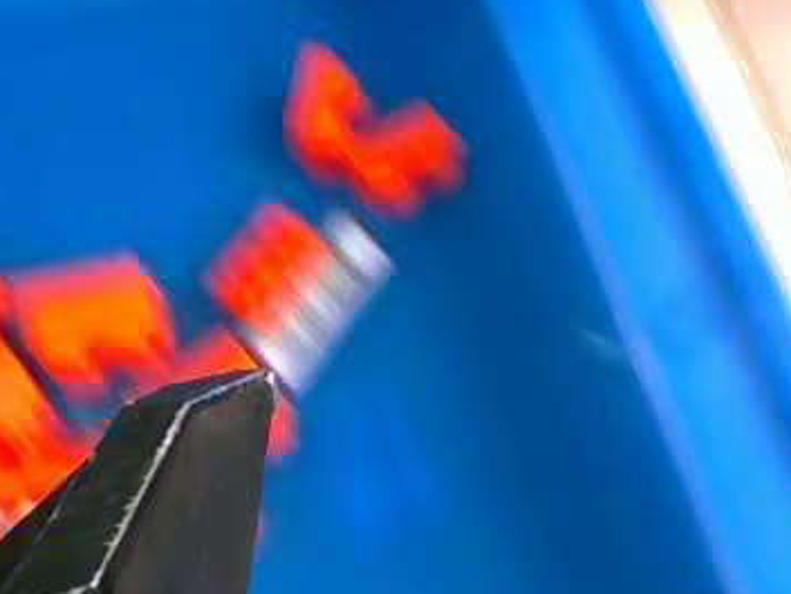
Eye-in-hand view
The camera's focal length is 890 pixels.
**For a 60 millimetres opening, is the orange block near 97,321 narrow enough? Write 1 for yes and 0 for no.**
1

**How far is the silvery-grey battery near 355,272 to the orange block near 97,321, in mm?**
67 millimetres.

